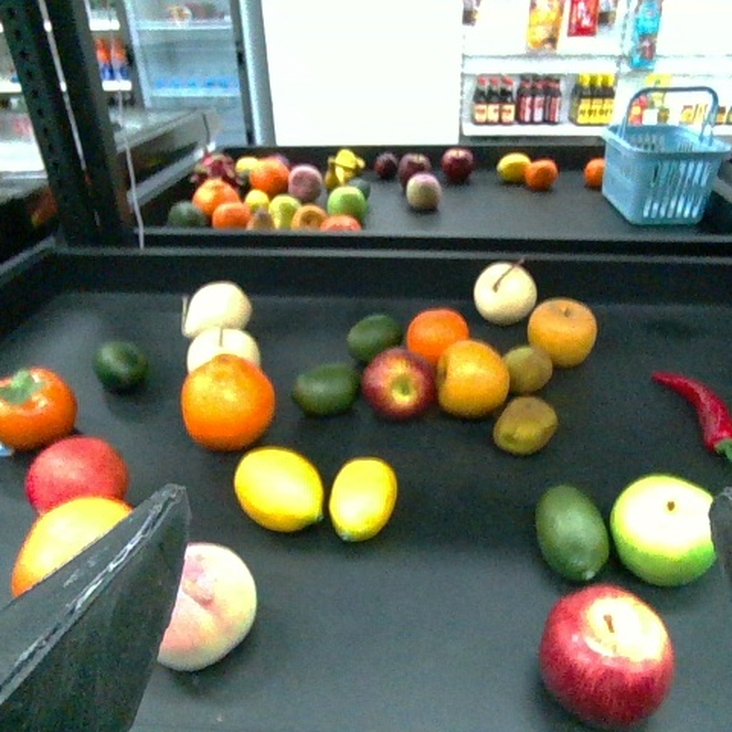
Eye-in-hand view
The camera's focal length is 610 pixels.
Fingers up or down in cam image for the red apple ... down
the red apple offset from gripper (L/R) ... right by 12 cm
tool tip to the red apple along axis ... 15 cm
